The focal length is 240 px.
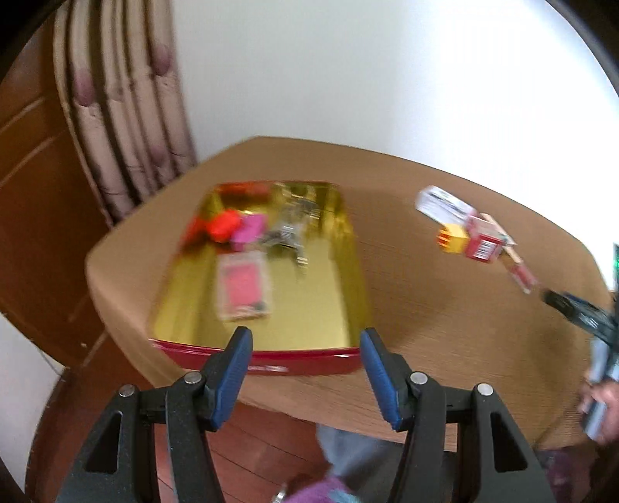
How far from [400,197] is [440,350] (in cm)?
27.3

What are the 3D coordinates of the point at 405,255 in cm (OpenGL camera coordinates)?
(12.5, 1.1, -28.4)

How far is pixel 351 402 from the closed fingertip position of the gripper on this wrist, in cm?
9.5

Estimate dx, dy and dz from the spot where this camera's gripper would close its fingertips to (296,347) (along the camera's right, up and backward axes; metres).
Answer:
(-0.009, -0.039, -0.074)

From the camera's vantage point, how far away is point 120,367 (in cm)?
69.1

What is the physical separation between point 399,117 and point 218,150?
61.9 cm

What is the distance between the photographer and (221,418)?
0.065 meters

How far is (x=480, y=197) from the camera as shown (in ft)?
1.353

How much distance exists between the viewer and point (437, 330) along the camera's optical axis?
212mm

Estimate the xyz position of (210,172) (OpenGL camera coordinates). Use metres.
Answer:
(-0.213, 0.203, -0.467)

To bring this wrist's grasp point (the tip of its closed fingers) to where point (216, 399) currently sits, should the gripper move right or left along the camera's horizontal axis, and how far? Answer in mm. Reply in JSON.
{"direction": "left", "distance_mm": 30}

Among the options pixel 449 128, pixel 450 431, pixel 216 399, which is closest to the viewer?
pixel 216 399

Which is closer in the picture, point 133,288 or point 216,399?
point 216,399

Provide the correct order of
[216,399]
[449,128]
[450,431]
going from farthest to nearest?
[449,128] → [450,431] → [216,399]

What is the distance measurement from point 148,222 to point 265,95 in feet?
1.554

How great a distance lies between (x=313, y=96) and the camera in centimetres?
50.1

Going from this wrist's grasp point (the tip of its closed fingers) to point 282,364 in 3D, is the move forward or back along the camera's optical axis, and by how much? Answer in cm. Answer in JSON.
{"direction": "forward", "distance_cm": 3.3}

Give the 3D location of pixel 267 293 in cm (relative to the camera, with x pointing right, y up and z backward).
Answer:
(-4.1, -3.0, -24.7)

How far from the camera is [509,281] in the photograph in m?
0.253

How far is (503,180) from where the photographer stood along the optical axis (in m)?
0.428

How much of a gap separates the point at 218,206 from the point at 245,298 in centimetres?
15.8

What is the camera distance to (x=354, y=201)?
1.214ft

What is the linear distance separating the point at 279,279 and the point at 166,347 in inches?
5.53

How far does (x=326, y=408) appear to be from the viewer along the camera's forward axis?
0.168 meters

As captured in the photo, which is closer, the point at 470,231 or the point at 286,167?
the point at 470,231

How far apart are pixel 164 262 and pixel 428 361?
329 mm
